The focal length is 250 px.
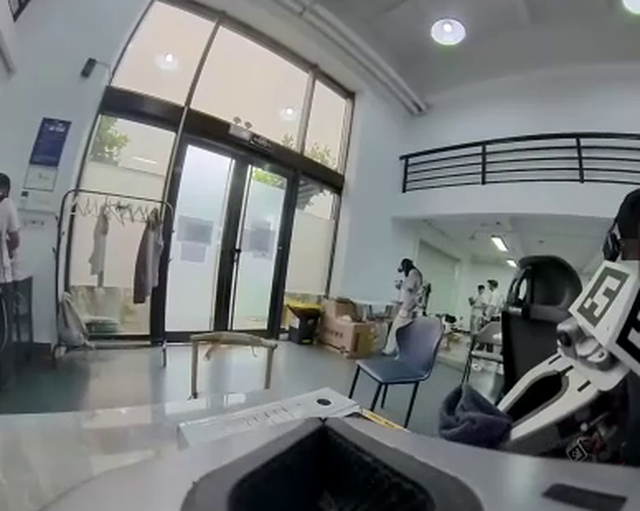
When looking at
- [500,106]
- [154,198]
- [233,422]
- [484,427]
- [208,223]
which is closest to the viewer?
[484,427]

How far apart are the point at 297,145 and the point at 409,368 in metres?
3.20

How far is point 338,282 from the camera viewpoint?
3799 millimetres

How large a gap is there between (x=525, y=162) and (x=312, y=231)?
3.38 meters

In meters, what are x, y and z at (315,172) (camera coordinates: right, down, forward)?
(-0.061, -1.230, 3.677)

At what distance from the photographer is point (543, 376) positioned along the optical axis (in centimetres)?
17.7

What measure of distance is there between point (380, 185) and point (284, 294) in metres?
2.48

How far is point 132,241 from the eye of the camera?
2.15 metres

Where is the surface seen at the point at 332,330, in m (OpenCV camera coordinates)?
(0.168, 1.019, 3.290)

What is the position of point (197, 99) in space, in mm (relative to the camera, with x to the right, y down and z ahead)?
(-1402, -1859, 2604)

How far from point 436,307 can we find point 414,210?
9.185 feet

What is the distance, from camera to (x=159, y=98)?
2.31m

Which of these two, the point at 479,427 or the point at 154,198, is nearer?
the point at 479,427

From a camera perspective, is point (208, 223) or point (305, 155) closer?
point (208, 223)

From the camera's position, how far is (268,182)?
10.707 feet

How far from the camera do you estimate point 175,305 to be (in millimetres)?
2506

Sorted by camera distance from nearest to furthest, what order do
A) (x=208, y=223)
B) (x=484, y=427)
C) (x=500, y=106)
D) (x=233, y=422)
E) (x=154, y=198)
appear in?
(x=484, y=427) < (x=233, y=422) < (x=154, y=198) < (x=208, y=223) < (x=500, y=106)

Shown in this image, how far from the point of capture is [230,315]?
290.9 centimetres

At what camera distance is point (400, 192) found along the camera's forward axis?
4619 millimetres

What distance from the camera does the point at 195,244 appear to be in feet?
8.77

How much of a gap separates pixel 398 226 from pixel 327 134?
2.07m

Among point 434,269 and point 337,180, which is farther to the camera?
point 434,269

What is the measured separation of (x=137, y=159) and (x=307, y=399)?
9.797 ft
